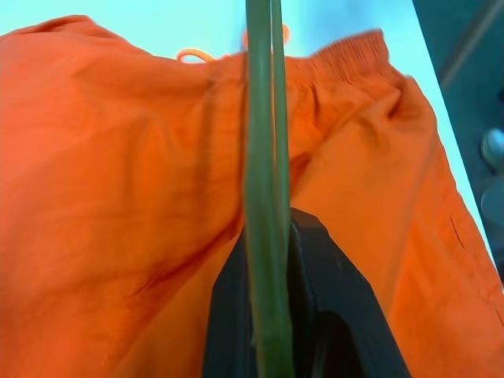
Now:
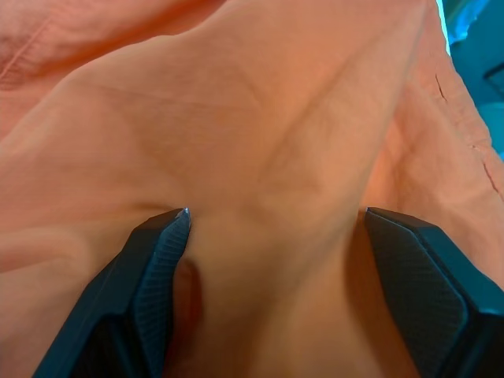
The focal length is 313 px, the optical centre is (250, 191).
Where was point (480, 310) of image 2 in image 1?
out of view
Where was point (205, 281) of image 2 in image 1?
out of view
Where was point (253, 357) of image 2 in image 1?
out of view
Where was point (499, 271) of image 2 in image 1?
out of view
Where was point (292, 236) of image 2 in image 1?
out of view
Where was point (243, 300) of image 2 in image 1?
out of view
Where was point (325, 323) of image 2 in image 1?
out of view
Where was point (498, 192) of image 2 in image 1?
out of view
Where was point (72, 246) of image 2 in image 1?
out of view
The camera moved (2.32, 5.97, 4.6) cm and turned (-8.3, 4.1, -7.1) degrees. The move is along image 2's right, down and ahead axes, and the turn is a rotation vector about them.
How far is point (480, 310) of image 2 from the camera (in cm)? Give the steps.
Match in image 1: out of view, so can't triangulate
Estimated depth ≈ 5.7 cm
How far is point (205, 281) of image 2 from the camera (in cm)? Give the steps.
Match in image 1: out of view, so can't triangulate
Estimated depth ≈ 8.1 cm
